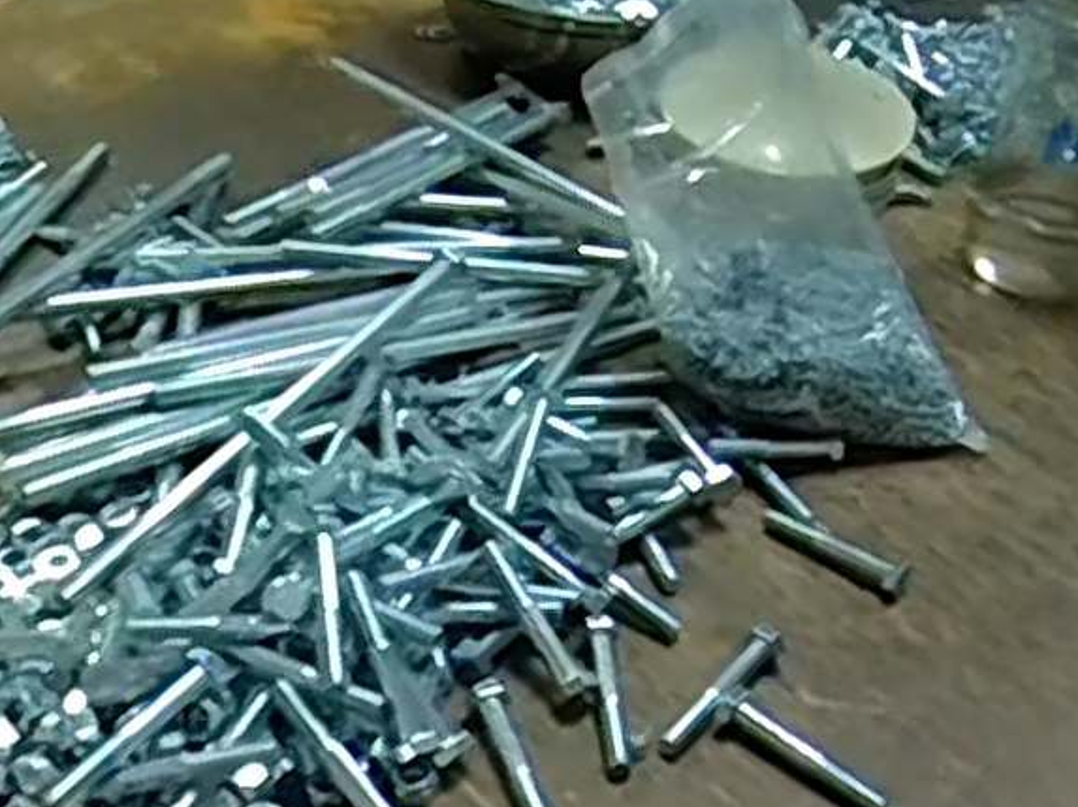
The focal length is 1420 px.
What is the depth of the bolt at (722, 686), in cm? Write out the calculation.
Opposite edges: (778, 632), (665, 759)
Actual size ≈ 6.6 cm
Size in pixels = √((778 - 665)² + (759 - 632)²) = 170 px
Distance = focal length × actual size / size in pixels = 1420 × 6.6 / 170 = 55.1 cm
